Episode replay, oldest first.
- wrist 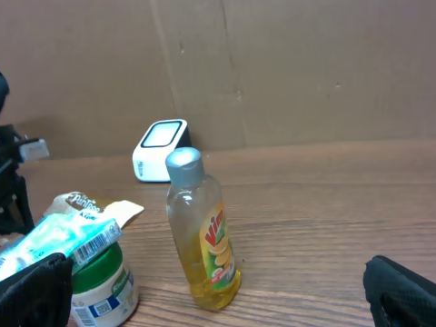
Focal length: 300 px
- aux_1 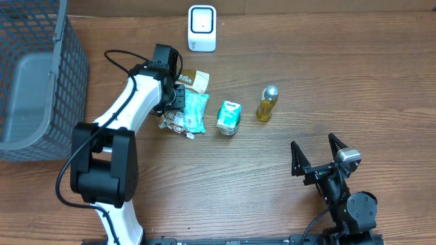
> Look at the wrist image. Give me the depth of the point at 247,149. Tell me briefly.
Looks like 0.638 m.
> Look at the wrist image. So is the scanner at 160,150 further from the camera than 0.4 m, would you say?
yes
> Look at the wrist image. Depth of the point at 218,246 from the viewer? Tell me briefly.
The camera is 0.272 m from the point at 218,246.
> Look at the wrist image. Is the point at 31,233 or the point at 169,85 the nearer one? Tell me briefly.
It looks like the point at 31,233 is nearer.
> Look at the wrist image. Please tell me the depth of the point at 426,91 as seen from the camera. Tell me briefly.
The camera is 0.502 m from the point at 426,91.
